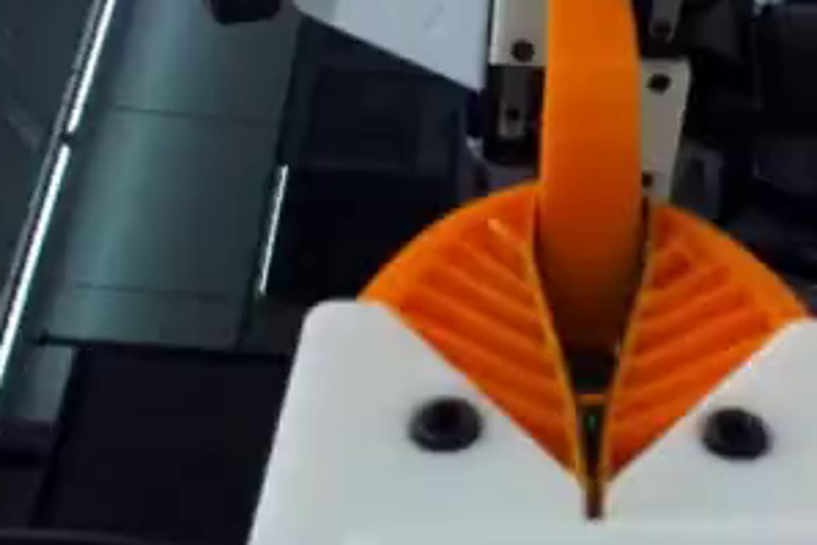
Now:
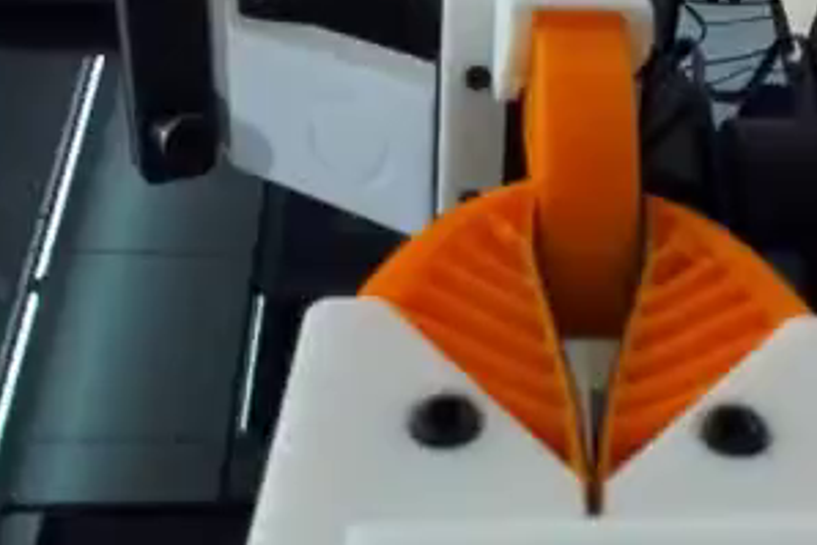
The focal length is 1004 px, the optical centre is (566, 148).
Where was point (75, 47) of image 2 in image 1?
out of view
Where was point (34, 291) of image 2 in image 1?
[66, 144]
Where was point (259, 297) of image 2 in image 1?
[282, 168]
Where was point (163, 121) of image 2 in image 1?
out of view
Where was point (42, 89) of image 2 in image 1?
out of view
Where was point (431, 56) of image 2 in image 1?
out of view
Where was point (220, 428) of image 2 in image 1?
[241, 287]
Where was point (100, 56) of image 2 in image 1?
out of view
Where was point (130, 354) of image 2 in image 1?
[157, 210]
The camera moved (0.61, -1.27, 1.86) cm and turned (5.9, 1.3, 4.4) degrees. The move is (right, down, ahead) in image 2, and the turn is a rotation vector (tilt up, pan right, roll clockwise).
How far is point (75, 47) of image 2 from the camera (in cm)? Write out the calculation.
Same point in image 1: out of view, so can't triangulate
Depth by eye ~ 311.8 cm
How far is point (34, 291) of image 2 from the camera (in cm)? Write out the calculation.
Same point in image 1: (66, 144)
Lens distortion: small
Without the rotation = (66, 144) rotated by (-5.9, -1.3, -4.4) degrees = (39, 288)
Parallax in x = 39 - 34 = 5 px, too small to triangulate
Depth by eye ~ 282.0 cm
